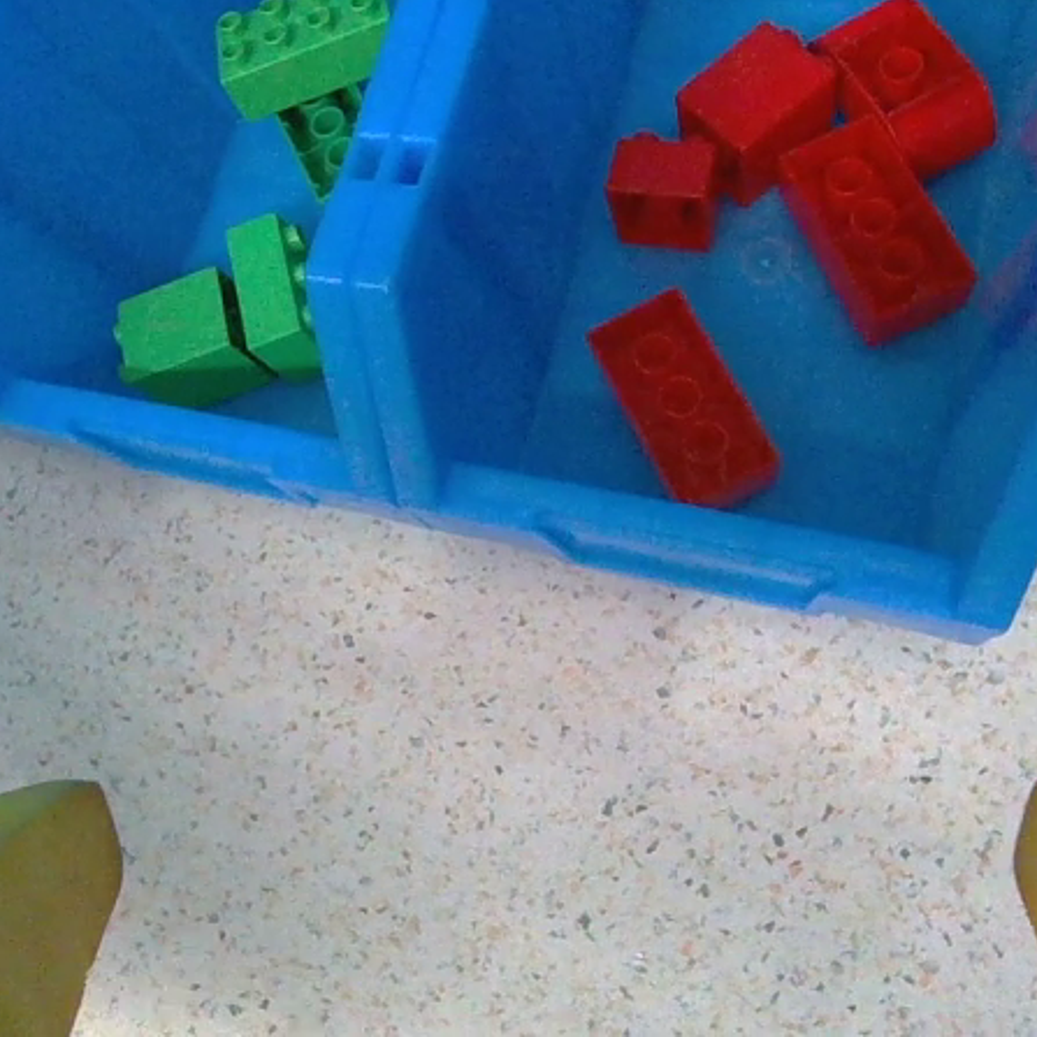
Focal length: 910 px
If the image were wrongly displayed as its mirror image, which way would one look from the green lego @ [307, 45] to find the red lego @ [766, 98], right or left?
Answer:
Left.
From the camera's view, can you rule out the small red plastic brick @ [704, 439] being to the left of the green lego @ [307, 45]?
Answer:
Yes.
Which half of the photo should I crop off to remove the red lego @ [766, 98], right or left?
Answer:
Right.
